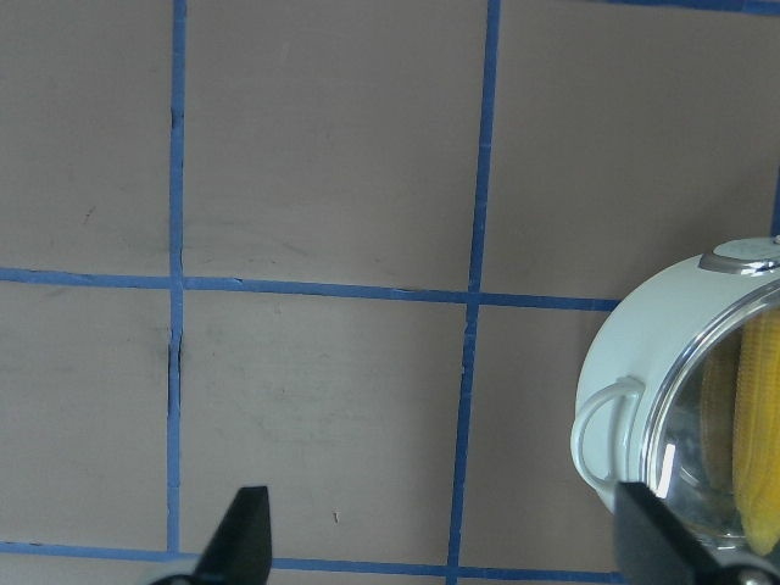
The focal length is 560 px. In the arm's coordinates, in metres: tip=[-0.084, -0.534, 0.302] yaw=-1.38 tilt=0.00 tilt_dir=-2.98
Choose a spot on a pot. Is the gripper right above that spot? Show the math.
Pot: at (635, 354)
Spot straight below the gripper: (408, 325)
Gap right in the picture ≈ 0.145 m
Gap up in the picture ≈ -0.006 m
Picture right, in the arm's axes = (cos(yaw), sin(yaw)) = (cos(-1.38), sin(-1.38)) = (0.190, -0.982)
Picture up, in the arm's axes = (-sin(yaw), cos(yaw)) = (0.982, 0.190)
Move = gap right × picture right + gap up × picture up = 0.145 × (0.190, -0.982) + (-0.006) × (0.982, 0.190) = (0.022, -0.144) m
Goal = tip + move = (-0.084, -0.534) + (0.022, -0.144) = (-0.062, -0.678) m
Length of the move = √(0.022² + (-0.144)²) = 0.146 m
Lined up (within 0.02 m)? 0.146 ≥ 0.02, so no
